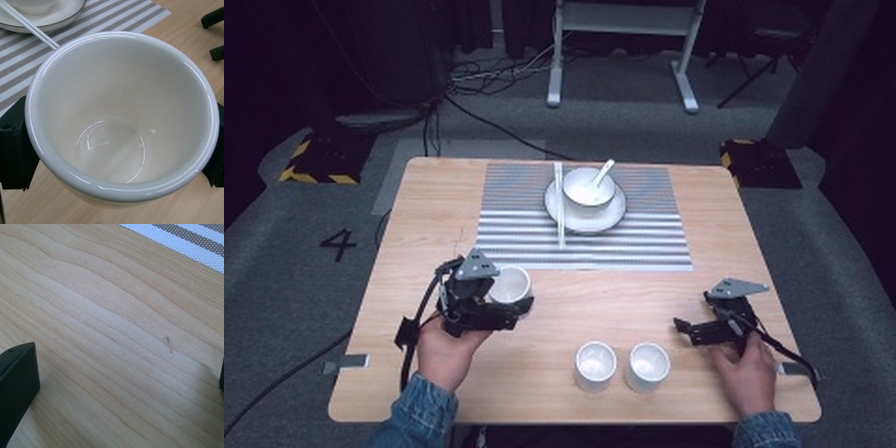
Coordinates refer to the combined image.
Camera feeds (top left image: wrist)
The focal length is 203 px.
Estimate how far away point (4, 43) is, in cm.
30.9
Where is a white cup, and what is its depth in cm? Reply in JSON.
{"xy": [120, 112], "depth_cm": 12.9}
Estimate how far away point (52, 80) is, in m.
0.090
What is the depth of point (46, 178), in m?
0.213
